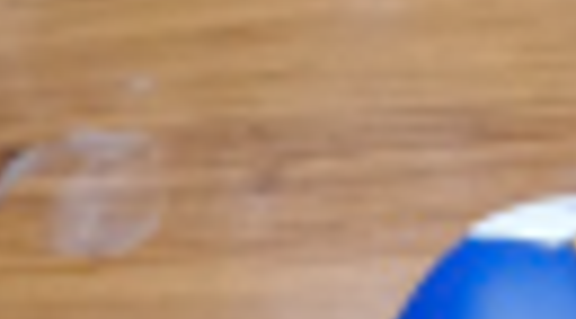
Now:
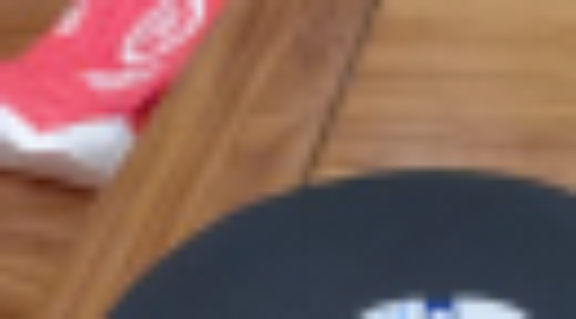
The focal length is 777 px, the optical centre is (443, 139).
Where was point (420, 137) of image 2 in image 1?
out of view
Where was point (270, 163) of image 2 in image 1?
out of view
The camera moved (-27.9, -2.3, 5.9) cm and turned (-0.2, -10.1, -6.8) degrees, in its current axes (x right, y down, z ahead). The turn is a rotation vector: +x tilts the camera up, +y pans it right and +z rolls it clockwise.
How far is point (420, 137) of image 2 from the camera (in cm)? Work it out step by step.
Same point in image 1: out of view, so can't triangulate
Estimated depth ≈ 30.5 cm
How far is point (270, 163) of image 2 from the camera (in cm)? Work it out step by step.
Same point in image 1: out of view, so can't triangulate
Estimated depth ≈ 29.5 cm
